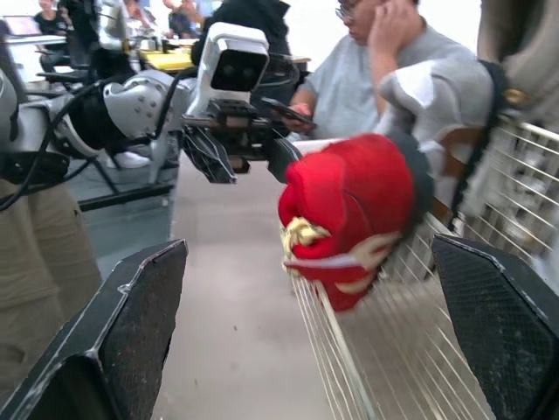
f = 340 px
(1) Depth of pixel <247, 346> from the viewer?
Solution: 27.9 centimetres.
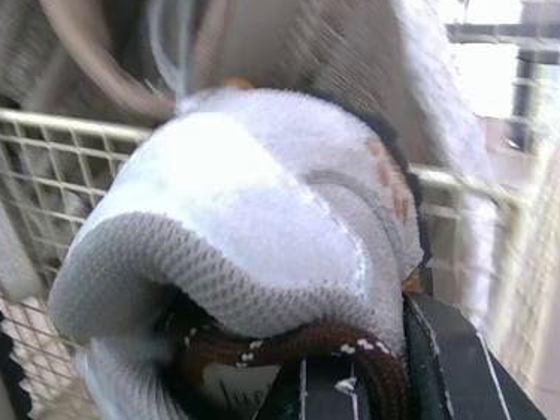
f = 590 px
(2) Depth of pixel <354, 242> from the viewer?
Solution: 7.7 centimetres.
